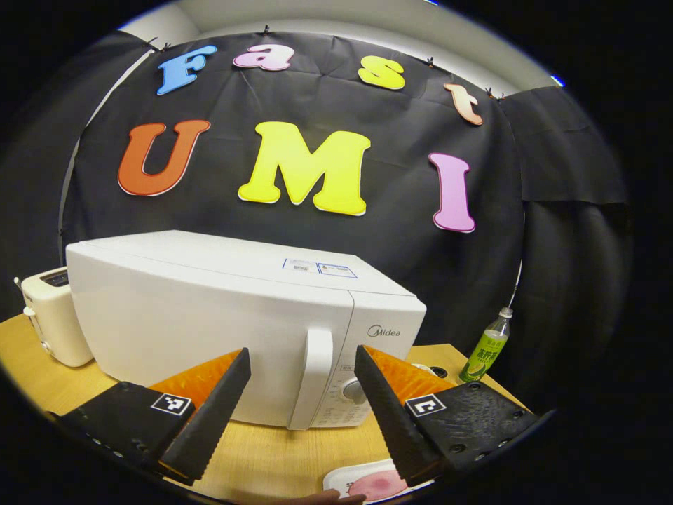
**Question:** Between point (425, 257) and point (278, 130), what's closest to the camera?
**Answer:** Should be point (278, 130).

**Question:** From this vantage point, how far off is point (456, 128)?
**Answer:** The depth is 61.6 centimetres.

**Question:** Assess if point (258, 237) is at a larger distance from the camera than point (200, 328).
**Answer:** yes

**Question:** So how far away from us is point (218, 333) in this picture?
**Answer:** Depth: 15.8 centimetres.

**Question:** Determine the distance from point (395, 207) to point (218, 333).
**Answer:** It's about 56.3 centimetres.

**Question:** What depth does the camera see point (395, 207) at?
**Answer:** Close to 60.5 centimetres.

